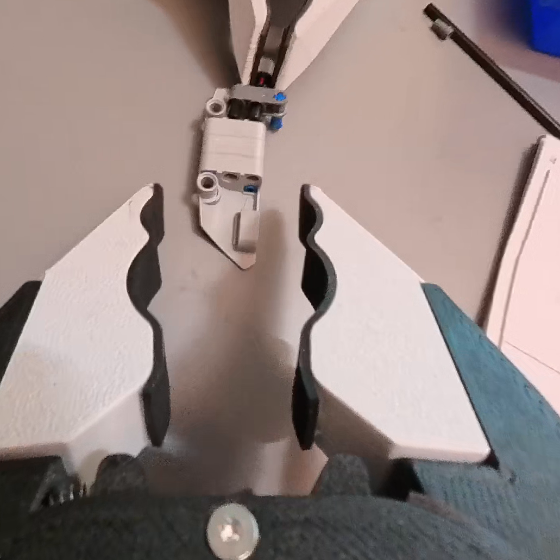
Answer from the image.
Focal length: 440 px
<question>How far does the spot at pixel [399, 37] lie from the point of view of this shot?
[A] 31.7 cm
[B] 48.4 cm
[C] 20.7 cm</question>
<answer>C</answer>
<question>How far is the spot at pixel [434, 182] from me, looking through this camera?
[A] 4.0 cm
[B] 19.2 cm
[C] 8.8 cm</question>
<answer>B</answer>
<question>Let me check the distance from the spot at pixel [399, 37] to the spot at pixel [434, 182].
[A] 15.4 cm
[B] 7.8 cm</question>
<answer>B</answer>
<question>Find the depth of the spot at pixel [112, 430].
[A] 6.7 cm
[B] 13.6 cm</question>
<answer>A</answer>
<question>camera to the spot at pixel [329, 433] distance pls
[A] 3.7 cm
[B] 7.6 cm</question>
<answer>B</answer>
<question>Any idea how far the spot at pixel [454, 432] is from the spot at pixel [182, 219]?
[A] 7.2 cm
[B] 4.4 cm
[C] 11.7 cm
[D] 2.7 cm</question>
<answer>C</answer>
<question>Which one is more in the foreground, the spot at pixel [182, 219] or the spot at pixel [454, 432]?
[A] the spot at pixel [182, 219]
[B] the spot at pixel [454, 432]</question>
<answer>B</answer>
